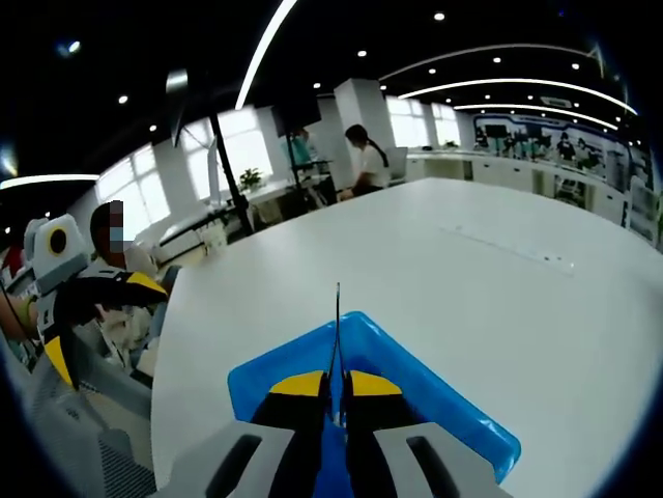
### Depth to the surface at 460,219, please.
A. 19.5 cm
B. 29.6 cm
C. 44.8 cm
C

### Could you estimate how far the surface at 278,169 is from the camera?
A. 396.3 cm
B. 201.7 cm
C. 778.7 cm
A

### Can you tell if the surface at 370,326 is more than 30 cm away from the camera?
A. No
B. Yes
A

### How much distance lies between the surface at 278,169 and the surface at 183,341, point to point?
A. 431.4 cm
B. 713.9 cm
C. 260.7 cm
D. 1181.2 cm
A

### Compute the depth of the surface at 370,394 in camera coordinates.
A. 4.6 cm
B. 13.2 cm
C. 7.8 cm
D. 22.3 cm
C

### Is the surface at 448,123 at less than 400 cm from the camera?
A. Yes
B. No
B

